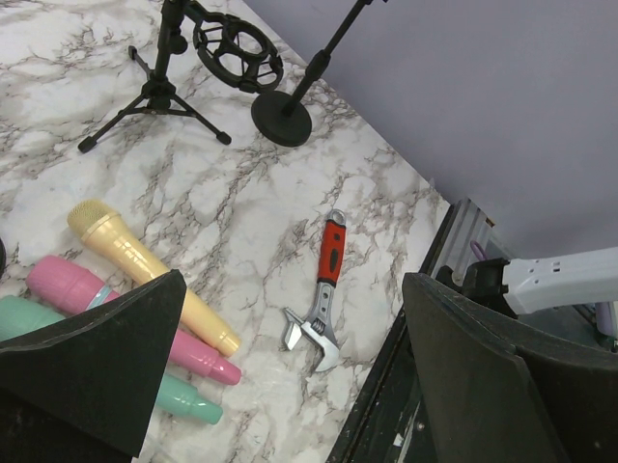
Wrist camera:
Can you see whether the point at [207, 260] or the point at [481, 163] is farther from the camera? That's the point at [481, 163].
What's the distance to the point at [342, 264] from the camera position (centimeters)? It's roughly 58.9 cm from the lens.
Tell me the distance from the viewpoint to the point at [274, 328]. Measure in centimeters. Estimated at 49.1 cm.
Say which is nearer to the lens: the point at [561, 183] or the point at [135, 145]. Going with the point at [135, 145].
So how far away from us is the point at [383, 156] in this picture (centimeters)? Looks like 75.2 cm.
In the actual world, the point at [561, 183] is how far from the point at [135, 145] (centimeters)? Best guess: 73.2 cm.
